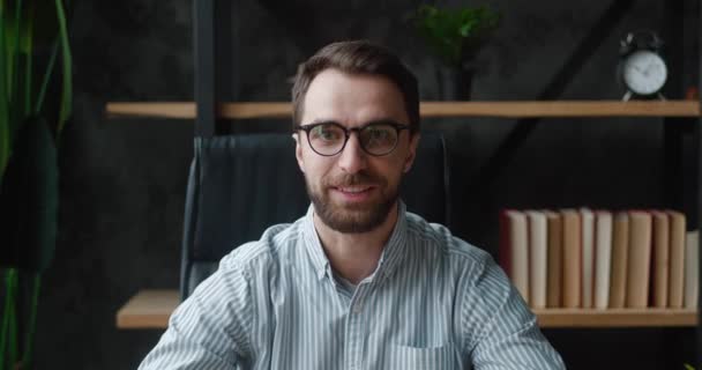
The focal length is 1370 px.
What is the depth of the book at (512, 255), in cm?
265.6
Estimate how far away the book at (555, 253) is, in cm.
265.8
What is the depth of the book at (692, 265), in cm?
265.3
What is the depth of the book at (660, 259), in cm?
264.8
